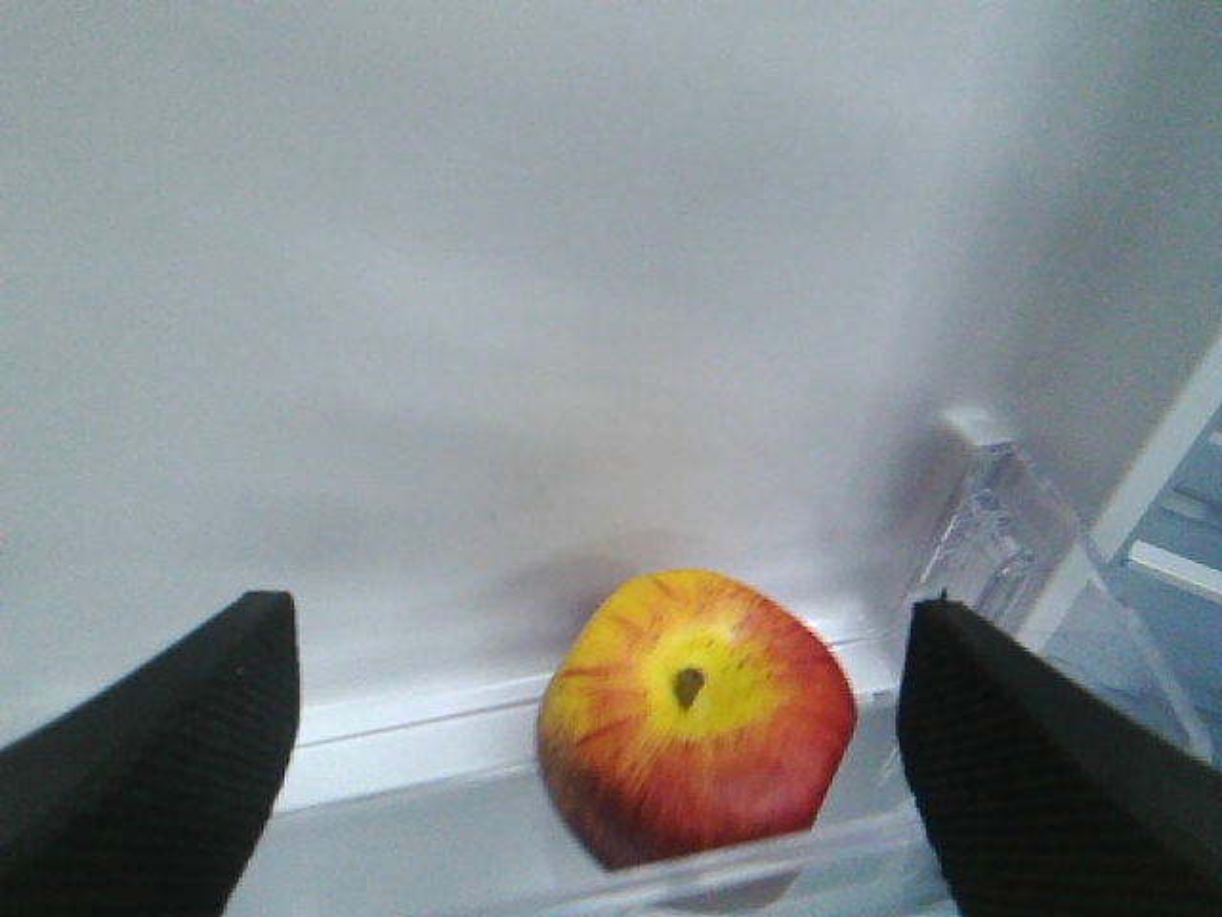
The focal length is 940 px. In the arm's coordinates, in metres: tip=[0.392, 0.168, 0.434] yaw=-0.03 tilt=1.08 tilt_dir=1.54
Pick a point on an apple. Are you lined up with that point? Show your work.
Apple: at (697, 715)
Spot straight below the gripper: (595, 877)
Offset right in the picture ≈ 0.021 m
Offset up in the picture ≈ 0.029 m
Picture right, in the arm's axes = (cos(yaw), sin(yaw)) = (cos(-0.03), sin(-0.03)) = (1.000, -0.030)
Picture up, in the arm's axes = (-sin(yaw), cos(yaw)) = (0.030, 1.000)
Move = offset right × picture right + offset up × picture up = 0.021 × (1.000, -0.030) + 0.029 × (0.030, 1.000) = (0.022, 0.028) m
Goal = tip + move = (0.392, 0.168) + (0.022, 0.028) = (0.414, 0.196) m
Length of the move = √(0.022² + 0.028²) = 0.036 m
Lined up (within 0.02 m)? 0.036 ≥ 0.02, so no
